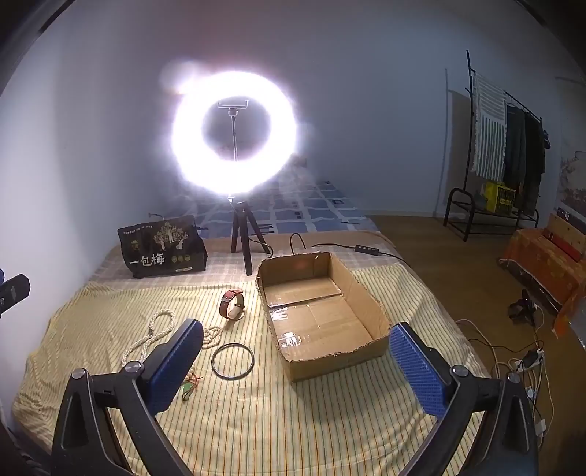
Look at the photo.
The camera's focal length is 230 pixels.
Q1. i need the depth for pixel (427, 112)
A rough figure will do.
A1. Close to 1.45 m.

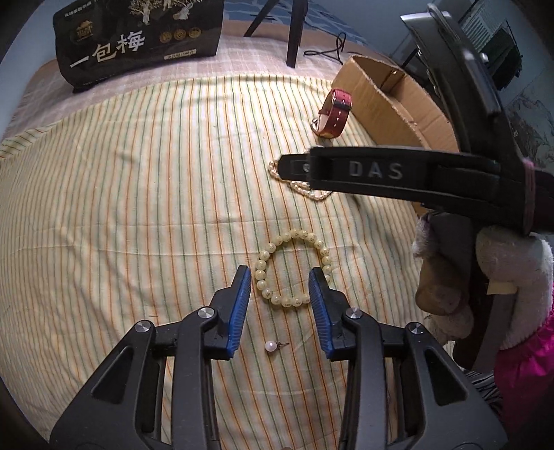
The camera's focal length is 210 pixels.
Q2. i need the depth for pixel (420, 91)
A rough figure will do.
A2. Close to 0.26 m.

